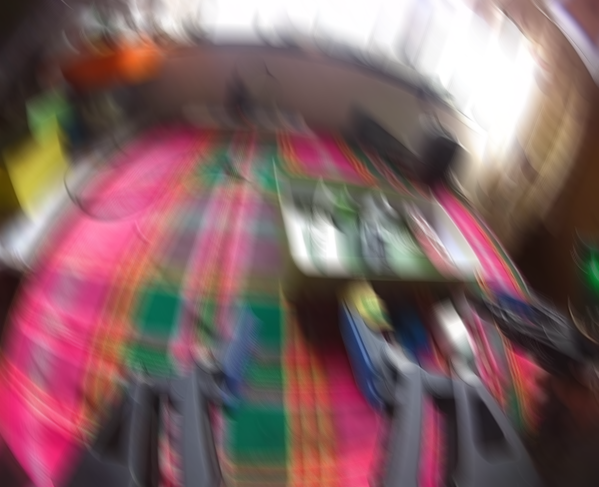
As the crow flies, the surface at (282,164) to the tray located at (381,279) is 23.4 cm.
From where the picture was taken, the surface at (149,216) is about 20.2 cm away.
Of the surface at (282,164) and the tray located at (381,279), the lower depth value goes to the tray located at (381,279).
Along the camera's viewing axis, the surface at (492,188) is 48.1 cm out.
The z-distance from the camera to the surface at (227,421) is 10.7 cm.
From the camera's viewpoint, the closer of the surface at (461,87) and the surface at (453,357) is the surface at (453,357).
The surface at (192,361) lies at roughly 7.4 cm from the camera.
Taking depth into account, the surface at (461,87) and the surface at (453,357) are 72.6 cm apart.
